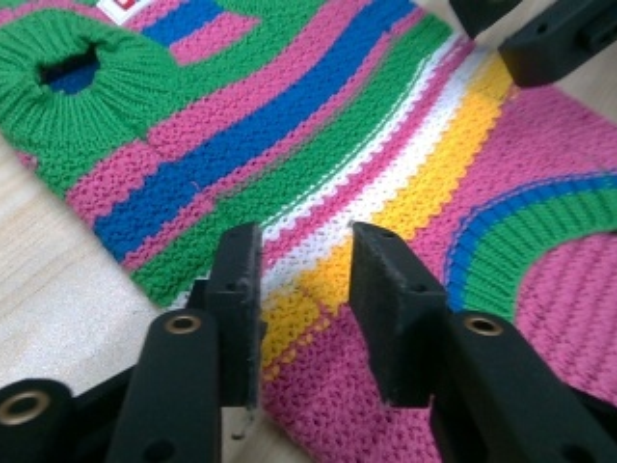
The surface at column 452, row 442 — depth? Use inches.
2.5 inches

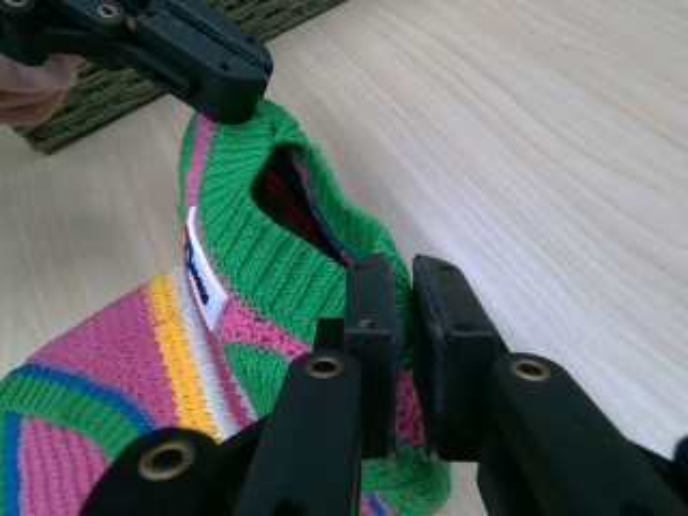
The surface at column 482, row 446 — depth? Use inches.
2.8 inches

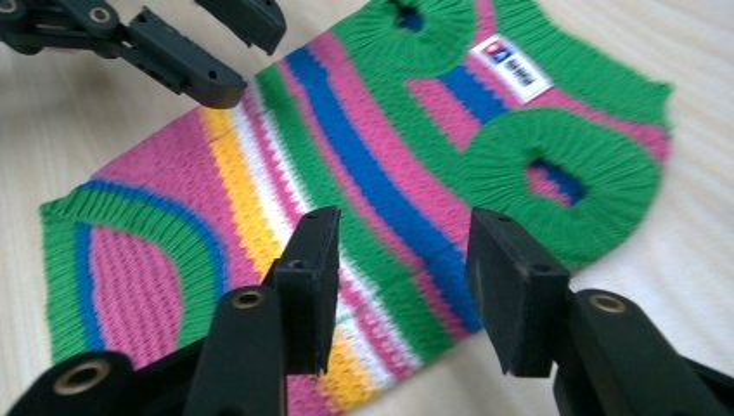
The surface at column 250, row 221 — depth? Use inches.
6.6 inches

